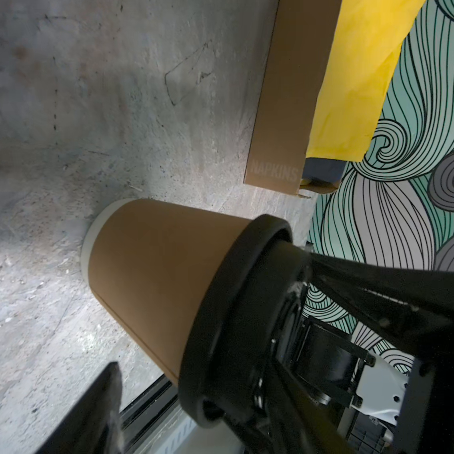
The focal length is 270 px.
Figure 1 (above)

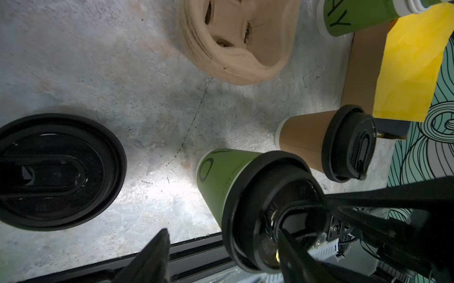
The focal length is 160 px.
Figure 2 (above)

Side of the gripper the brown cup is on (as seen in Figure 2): right
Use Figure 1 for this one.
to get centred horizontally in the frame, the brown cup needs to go right.
